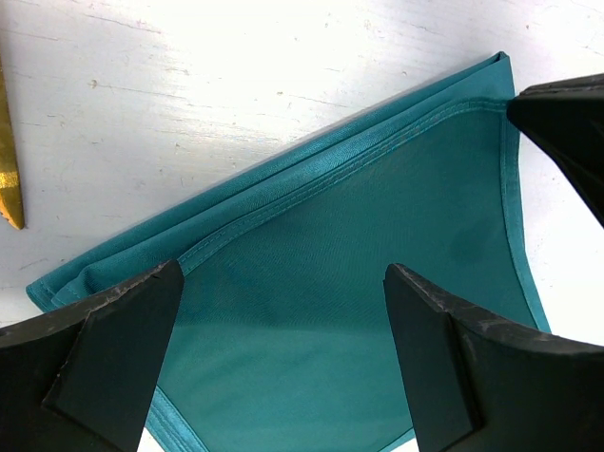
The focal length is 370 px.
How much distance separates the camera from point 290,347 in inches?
8.29

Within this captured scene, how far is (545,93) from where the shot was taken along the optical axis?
0.152m

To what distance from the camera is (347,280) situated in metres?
0.210

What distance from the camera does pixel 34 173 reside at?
137 millimetres

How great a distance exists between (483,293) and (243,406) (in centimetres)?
17.3

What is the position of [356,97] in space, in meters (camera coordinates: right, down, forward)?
(0.025, -0.060, 0.175)

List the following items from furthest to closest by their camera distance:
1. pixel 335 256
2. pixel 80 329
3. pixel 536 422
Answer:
pixel 335 256
pixel 80 329
pixel 536 422

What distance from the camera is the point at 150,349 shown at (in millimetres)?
120

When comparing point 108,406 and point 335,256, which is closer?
point 108,406

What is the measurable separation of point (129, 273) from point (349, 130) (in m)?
0.119

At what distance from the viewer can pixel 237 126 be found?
15.9 centimetres

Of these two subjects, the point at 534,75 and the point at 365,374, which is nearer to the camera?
the point at 534,75

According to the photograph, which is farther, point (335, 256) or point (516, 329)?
point (335, 256)

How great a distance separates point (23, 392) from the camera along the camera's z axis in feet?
0.211

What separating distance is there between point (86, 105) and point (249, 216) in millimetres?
78

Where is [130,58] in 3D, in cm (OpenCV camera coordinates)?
(-6.3, -6.2, 13.6)

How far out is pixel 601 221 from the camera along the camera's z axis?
0.152m

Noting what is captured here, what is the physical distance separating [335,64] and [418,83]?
0.046 m

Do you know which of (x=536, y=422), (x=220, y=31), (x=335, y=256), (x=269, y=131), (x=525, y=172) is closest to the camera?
(x=536, y=422)

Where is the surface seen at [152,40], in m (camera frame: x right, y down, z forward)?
(-0.055, -0.069, 0.137)

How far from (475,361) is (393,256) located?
0.143 m

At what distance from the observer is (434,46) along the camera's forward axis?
181 mm

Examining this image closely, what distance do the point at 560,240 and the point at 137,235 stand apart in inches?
11.11
